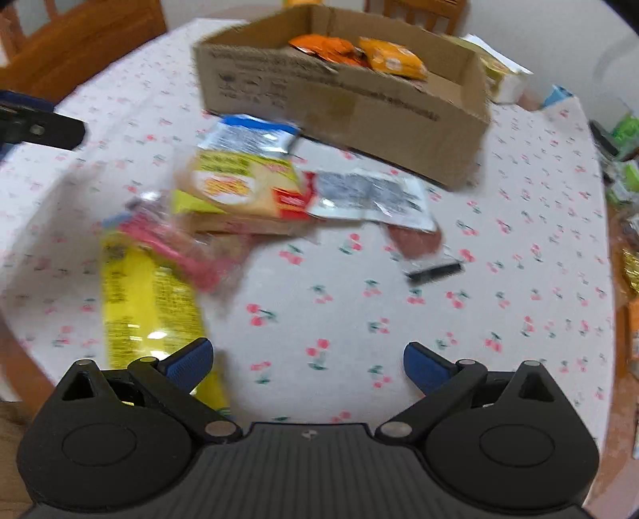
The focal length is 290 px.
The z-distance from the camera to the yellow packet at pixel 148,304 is 6.2 inches.
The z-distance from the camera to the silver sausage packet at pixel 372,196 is 7.6 inches.
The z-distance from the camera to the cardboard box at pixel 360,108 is 7.7 inches.
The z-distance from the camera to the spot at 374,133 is 8.3 inches.
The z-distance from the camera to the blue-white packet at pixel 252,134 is 9.0 inches.
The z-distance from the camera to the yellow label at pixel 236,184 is 6.5 inches.
